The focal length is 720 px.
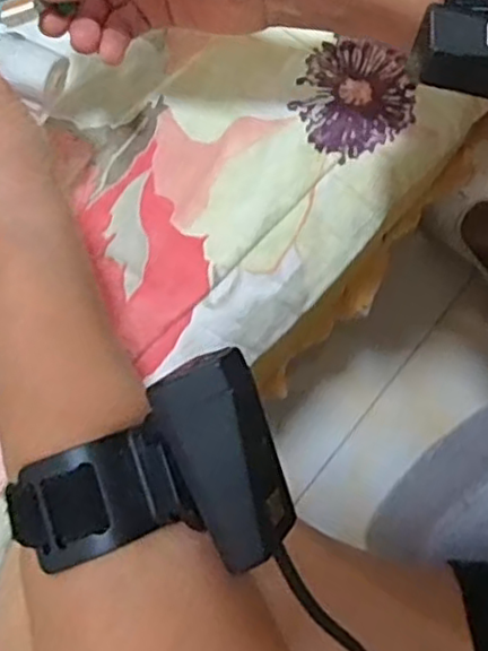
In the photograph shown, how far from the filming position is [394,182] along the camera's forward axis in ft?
1.37

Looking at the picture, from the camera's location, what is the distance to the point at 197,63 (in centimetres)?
40.3

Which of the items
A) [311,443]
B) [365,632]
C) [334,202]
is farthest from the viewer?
[311,443]

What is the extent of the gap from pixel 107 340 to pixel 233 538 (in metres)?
0.08

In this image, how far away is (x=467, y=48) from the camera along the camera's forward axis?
0.900ft

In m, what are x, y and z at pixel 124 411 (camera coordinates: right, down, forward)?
(-0.043, 0.029, 0.270)

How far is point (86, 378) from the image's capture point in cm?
26.7

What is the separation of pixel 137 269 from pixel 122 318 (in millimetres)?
27

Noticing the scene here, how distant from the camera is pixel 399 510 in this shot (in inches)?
26.82

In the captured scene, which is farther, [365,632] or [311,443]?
[311,443]

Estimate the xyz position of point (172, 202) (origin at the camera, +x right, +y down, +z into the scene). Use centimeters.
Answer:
(-4.0, -7.0, 40.2)

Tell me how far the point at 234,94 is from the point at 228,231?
80mm

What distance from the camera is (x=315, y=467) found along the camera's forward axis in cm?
81.8

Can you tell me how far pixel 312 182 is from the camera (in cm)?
40.5

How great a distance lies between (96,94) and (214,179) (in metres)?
0.09

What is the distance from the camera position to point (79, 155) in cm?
40.6

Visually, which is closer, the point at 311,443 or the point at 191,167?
the point at 191,167

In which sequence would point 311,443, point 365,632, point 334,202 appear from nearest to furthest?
point 365,632
point 334,202
point 311,443

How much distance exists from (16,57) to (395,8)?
0.18 metres

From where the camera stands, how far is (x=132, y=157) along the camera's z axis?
1.331 ft

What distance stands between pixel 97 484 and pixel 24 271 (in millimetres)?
79

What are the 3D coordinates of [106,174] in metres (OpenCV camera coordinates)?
(-0.078, -0.087, 0.405)
